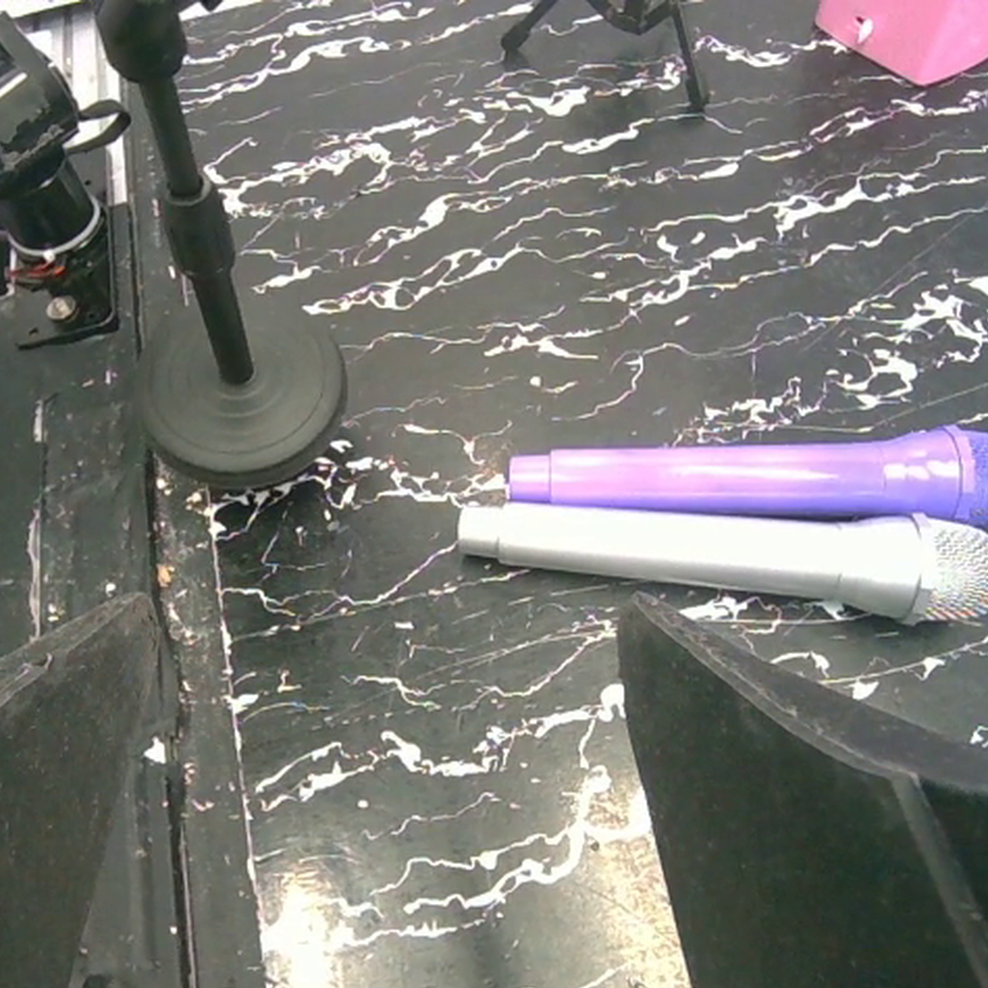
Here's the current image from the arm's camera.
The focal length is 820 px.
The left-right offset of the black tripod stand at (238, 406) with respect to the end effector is 7.5 centimetres left.
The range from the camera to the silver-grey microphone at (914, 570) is 34.3 centimetres.
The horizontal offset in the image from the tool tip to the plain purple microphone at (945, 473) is 25.0 centimetres right.
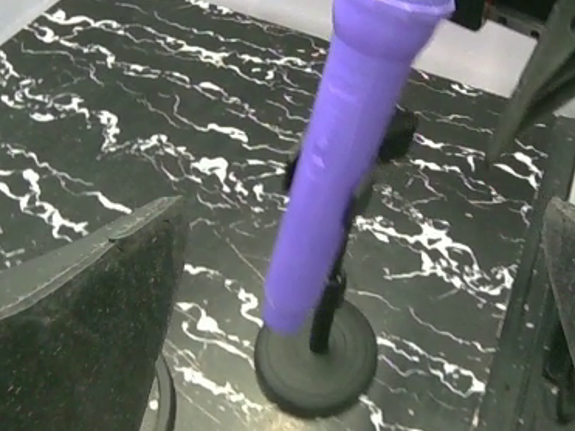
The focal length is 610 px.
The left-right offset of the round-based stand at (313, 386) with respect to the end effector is 4.8 centimetres left.
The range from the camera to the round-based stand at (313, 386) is 51.2 centimetres.
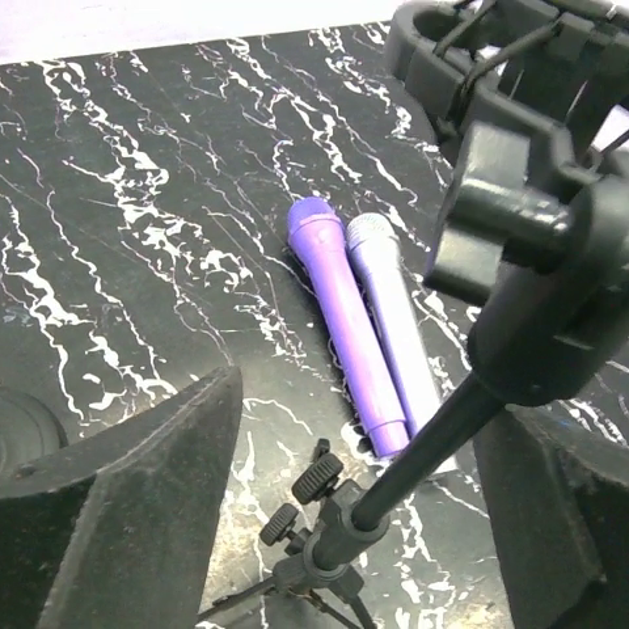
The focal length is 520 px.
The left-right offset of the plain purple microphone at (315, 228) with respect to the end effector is 3.7 centimetres left.
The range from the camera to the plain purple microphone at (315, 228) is 43.3 centimetres.
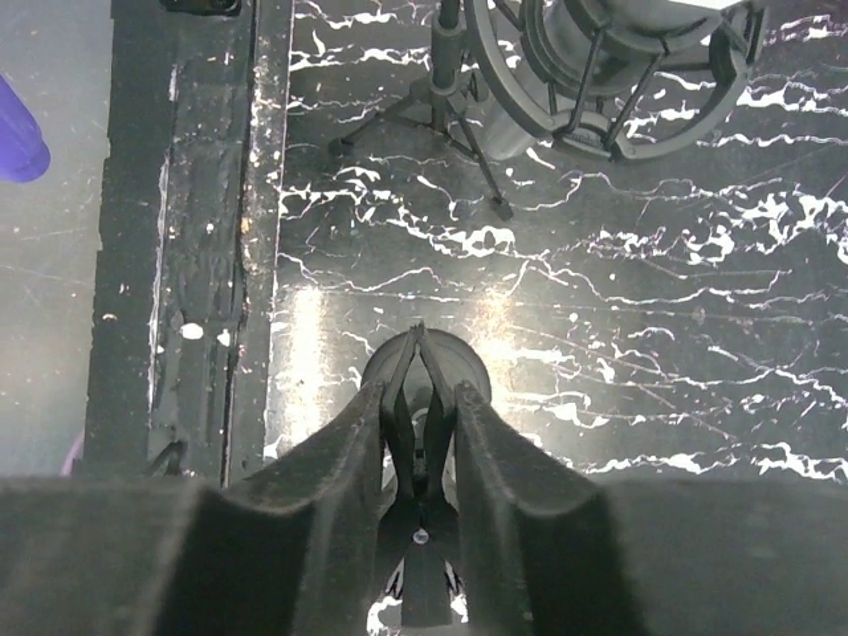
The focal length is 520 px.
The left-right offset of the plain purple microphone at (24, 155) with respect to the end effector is 16.0 centimetres left.
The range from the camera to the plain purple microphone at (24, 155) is 20.7 centimetres.
